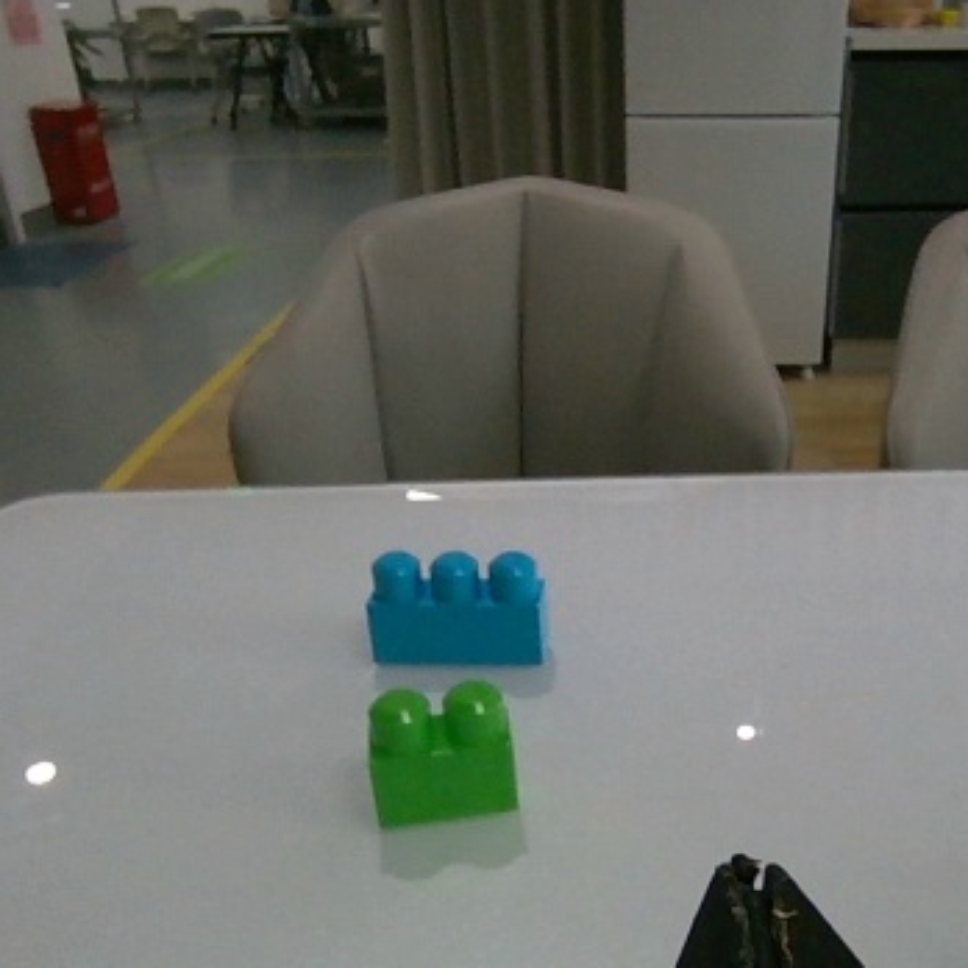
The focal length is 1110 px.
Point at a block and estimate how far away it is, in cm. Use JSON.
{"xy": [457, 613], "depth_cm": 59.5}
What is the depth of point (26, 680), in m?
0.63
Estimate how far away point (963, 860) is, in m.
0.48
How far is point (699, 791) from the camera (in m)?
0.52
